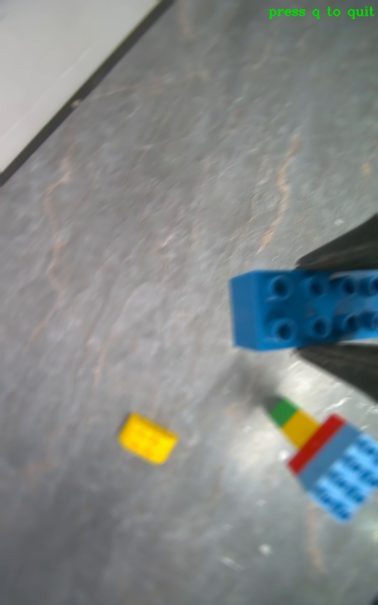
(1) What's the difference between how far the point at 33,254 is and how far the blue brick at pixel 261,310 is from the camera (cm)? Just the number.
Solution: 21.3
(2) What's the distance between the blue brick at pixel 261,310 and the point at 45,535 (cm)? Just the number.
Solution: 39.8
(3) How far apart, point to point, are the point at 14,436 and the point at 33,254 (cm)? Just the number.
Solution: 24.5
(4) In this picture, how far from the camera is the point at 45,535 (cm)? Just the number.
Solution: 27.0
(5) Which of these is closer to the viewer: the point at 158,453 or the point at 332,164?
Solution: point at 158,453
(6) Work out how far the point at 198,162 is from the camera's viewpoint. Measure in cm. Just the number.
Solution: 30.3
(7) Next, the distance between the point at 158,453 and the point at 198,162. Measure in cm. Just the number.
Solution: 39.1
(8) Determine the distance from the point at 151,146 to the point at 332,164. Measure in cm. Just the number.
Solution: 24.2
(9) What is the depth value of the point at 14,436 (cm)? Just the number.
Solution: 27.9
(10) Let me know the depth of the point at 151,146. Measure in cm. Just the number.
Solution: 30.5
